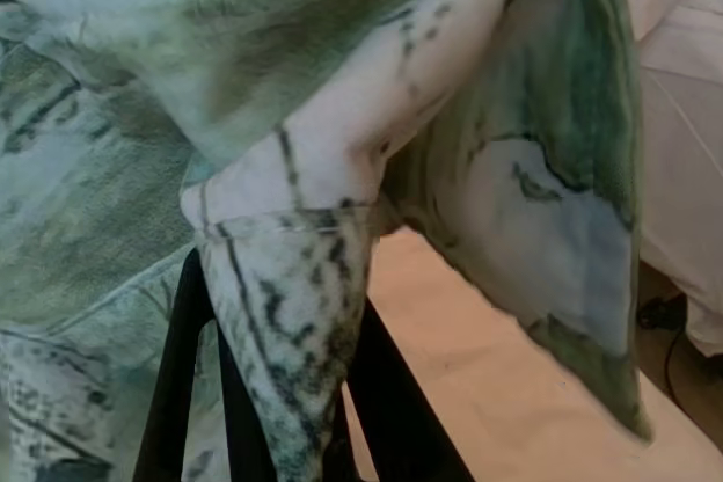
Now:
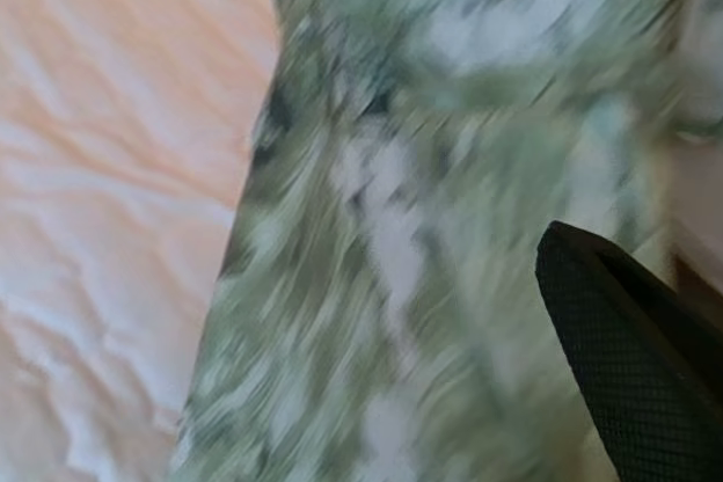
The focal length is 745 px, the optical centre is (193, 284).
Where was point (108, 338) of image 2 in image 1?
out of view
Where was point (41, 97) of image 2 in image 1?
out of view
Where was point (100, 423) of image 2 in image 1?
out of view
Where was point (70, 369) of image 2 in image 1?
out of view
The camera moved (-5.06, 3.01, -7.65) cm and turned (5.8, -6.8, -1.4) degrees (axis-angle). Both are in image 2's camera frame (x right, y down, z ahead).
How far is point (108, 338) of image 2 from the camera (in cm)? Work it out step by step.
Match in image 1: out of view, so can't triangulate
Estimated depth ≈ 52.2 cm
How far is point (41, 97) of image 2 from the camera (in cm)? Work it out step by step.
Match in image 1: out of view, so can't triangulate
Estimated depth ≈ 63.9 cm
